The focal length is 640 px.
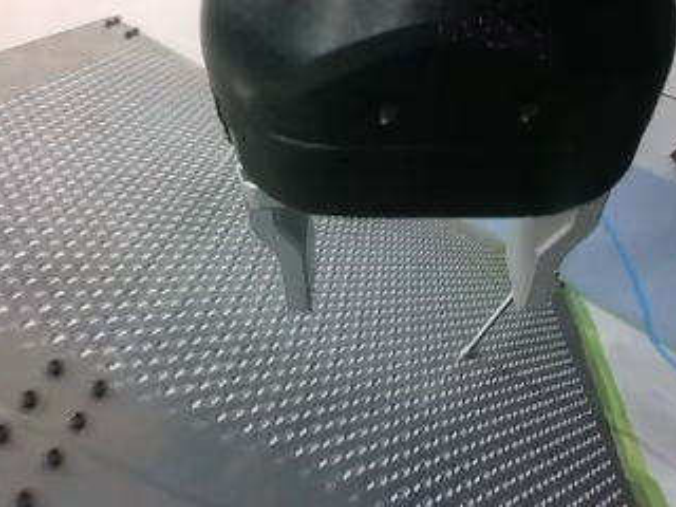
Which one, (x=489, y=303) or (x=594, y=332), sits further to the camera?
(x=594, y=332)

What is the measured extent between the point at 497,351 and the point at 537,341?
0.109 metres

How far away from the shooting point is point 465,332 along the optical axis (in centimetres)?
73.5

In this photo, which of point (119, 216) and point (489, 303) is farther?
point (489, 303)

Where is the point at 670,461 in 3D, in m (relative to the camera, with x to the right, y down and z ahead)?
(0.399, 0.250, 0.750)

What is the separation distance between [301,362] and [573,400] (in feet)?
1.217

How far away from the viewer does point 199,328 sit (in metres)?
0.510

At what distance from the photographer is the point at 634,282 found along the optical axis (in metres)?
1.267

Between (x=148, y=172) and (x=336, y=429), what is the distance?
33.6cm

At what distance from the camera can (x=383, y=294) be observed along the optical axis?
0.706 meters

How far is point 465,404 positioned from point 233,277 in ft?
0.831

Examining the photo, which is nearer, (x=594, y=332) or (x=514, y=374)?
(x=514, y=374)

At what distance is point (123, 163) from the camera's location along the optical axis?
0.651m

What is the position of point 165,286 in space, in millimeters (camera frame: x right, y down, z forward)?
(-140, 27, 531)

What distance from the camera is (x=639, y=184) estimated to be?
1.435 meters

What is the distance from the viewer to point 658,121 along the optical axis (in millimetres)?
1578

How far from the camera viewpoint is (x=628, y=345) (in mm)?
987
